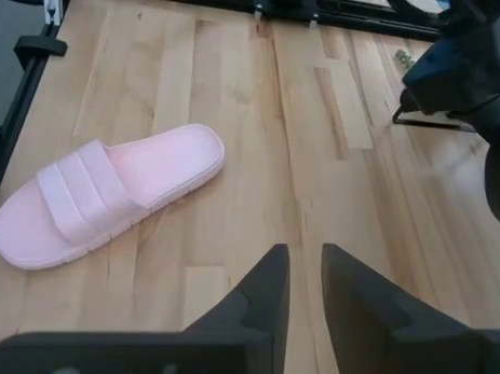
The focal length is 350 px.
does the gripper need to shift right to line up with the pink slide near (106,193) Nope.
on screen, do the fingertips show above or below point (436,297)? Above.
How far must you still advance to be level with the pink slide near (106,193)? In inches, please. 8.7 inches.
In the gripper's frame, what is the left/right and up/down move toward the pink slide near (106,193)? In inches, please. Left: 6.9 inches / down: 2.4 inches.
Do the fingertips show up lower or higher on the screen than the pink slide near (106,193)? Lower.
